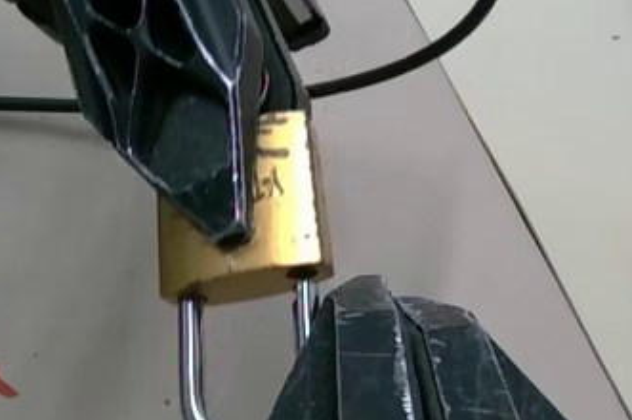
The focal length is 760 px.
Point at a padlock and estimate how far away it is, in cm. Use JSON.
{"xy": [289, 254], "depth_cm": 10.6}
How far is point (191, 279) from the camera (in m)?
0.109
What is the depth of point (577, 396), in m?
0.278
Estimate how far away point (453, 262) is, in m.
0.302
